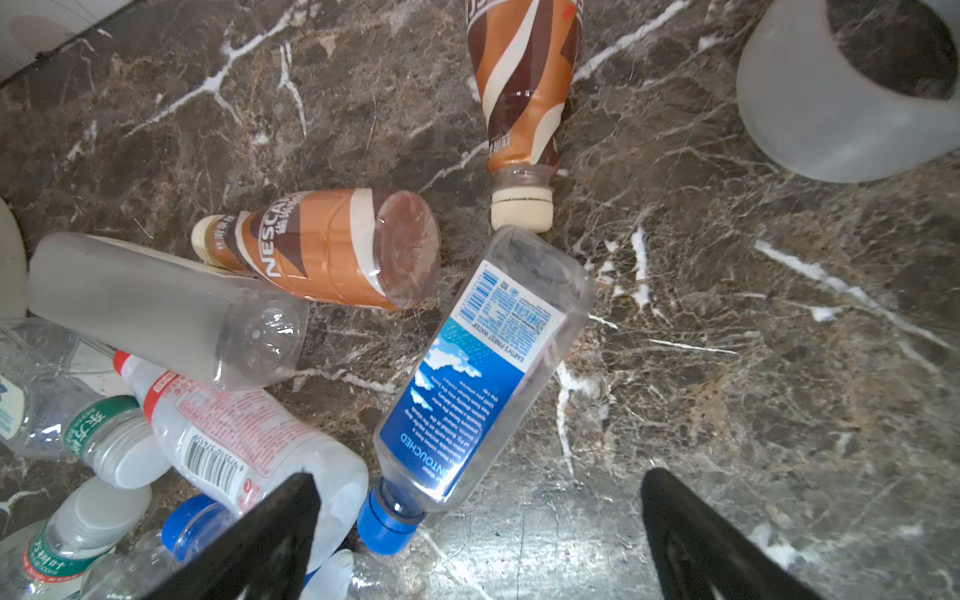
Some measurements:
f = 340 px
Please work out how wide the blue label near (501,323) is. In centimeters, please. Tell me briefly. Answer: For the blue label near (501,323), the width is 3.9 centimeters.
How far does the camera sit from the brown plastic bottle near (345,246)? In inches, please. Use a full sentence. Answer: The brown plastic bottle near (345,246) lies at roughly 5.8 inches from the camera.
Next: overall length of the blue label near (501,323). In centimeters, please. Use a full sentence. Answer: The length of the blue label near (501,323) is about 8.8 centimeters.
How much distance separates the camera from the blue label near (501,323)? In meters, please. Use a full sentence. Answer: The blue label near (501,323) is at a depth of 0.141 meters.
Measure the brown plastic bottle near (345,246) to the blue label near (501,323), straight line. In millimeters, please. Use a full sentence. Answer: The Euclidean distance from the brown plastic bottle near (345,246) to the blue label near (501,323) measures 76 millimeters.
